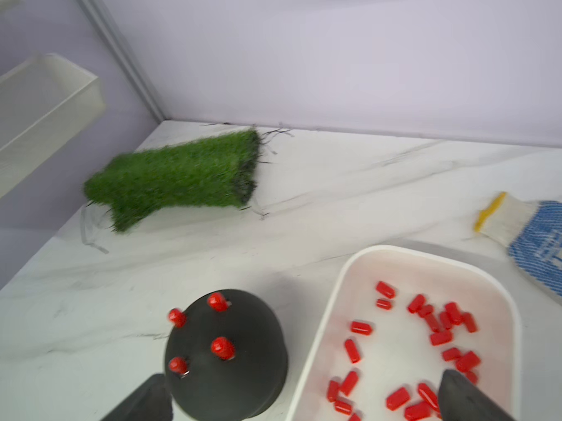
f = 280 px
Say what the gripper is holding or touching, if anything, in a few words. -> Nothing that can be seen
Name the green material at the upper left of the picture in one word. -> Grass
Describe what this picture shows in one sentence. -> A white marbled tabletop holds a white tray of small red pieces, a round black object with red pieces on and beside it, a roll of artificial grass and a blue and white glove-like item, with part of a white container at the left edge.
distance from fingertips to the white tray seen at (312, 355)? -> 18.0 cm.
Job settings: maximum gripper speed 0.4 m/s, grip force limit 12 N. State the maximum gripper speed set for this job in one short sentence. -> The maximum gripper speed is 0.4 m/s.
